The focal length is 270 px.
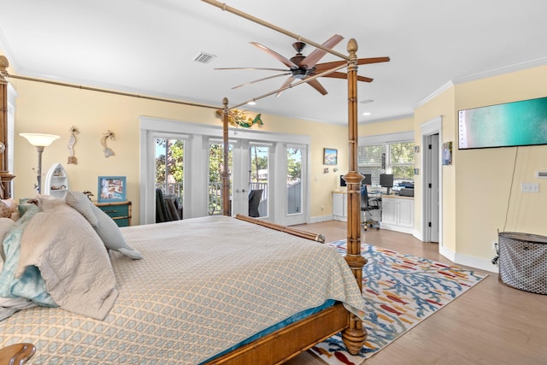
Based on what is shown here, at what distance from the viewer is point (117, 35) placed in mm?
2617

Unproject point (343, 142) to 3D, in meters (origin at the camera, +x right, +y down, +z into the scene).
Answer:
(1.91, -1.10, 7.49)

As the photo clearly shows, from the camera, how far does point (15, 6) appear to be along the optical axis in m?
2.16

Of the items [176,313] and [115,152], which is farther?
[115,152]

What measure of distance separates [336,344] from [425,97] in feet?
14.5

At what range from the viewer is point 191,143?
4992 mm

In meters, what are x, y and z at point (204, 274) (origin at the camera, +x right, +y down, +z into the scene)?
(-0.35, 0.48, 1.41)

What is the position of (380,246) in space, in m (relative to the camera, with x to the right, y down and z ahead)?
(1.84, 1.10, 4.69)

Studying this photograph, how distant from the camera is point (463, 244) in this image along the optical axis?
12.6ft

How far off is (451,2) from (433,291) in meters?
2.71

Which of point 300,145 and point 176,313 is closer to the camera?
point 176,313

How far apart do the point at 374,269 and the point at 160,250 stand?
9.24ft

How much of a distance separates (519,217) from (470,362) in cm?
242

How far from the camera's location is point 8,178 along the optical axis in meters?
2.06

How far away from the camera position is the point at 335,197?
725 centimetres

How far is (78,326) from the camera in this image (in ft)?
3.41

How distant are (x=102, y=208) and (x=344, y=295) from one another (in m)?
3.50

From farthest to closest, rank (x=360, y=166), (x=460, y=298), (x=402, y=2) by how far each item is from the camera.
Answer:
1. (x=360, y=166)
2. (x=460, y=298)
3. (x=402, y=2)

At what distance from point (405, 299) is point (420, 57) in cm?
268

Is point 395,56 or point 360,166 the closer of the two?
point 395,56

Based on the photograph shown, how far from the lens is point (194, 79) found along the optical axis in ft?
12.7

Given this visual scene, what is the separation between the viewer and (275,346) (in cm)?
154

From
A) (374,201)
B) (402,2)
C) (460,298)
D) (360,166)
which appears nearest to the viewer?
(402,2)
